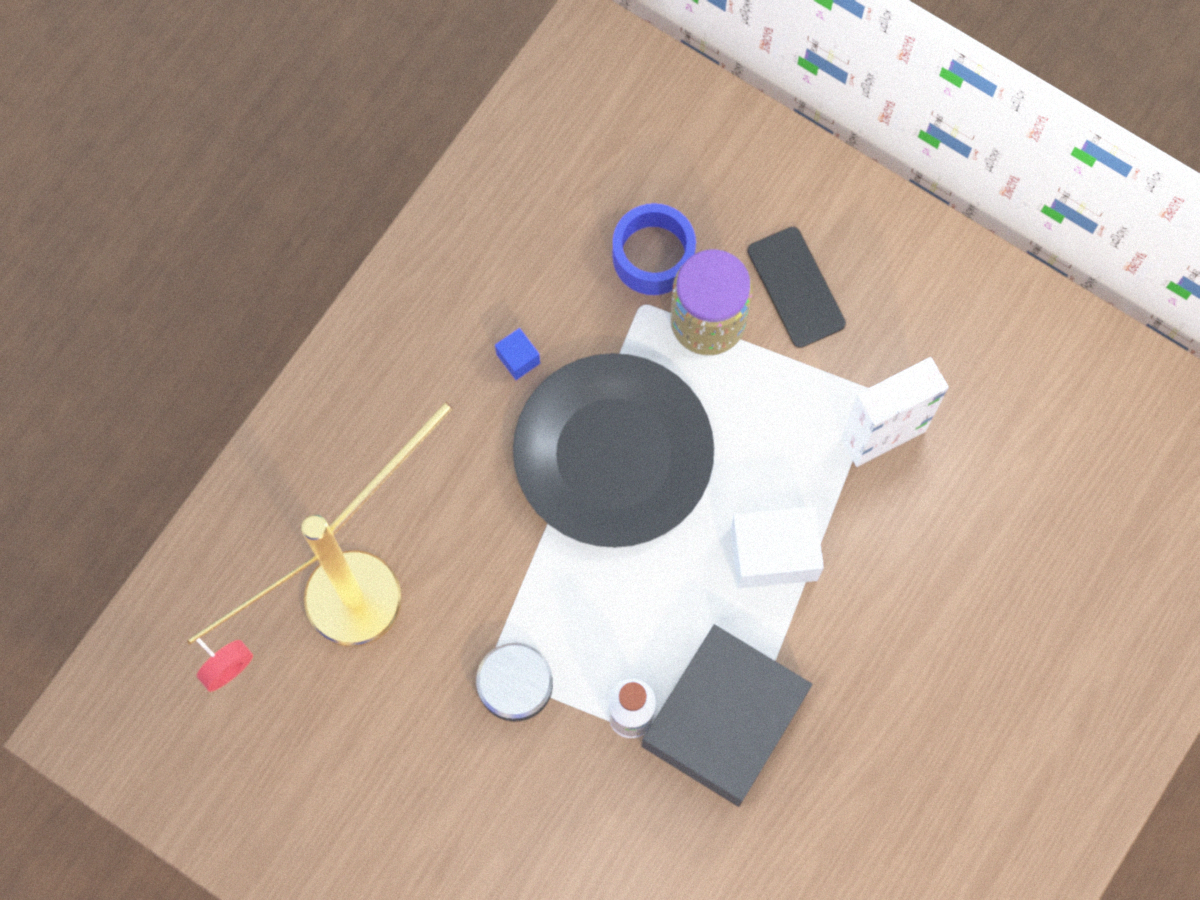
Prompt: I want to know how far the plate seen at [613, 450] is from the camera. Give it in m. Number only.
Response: 2.54

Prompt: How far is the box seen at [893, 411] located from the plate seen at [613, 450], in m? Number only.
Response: 0.35

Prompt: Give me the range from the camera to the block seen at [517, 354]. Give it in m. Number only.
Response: 2.54

